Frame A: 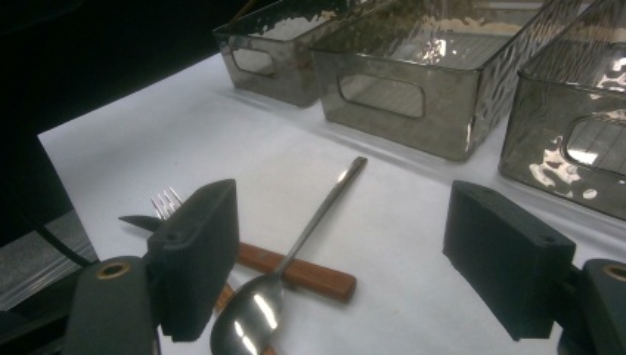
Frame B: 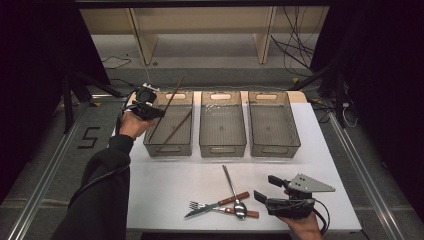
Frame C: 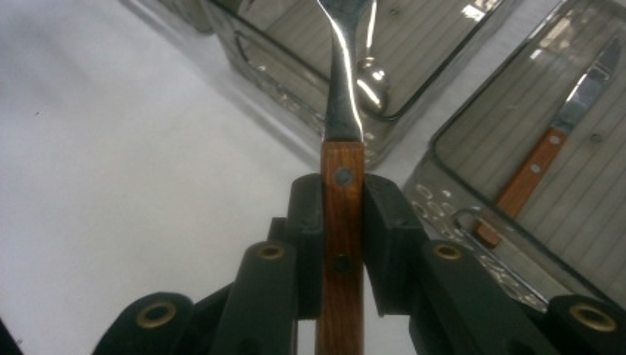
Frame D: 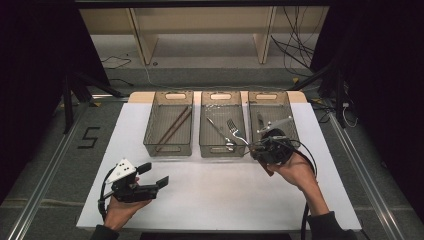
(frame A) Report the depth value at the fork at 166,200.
0.289 metres
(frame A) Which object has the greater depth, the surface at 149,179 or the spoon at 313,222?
the surface at 149,179
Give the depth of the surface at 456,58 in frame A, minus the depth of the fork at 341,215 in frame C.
0.293 metres
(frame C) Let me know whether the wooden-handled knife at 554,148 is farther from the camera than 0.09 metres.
yep
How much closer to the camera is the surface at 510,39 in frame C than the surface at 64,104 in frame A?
0.792 metres
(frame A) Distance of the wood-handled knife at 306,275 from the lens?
0.189 metres
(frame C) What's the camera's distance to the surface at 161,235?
0.223 metres
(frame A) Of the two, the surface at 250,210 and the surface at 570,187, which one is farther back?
the surface at 250,210
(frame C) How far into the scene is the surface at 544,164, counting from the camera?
0.213 metres
